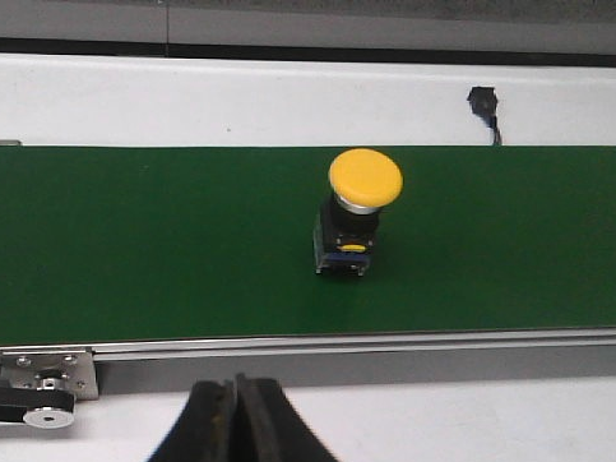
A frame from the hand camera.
1. Do you know how wide the yellow button @ (x=365, y=178) is?
(A) 164 millimeters
(B) 37 millimeters
(C) 78 millimeters
B
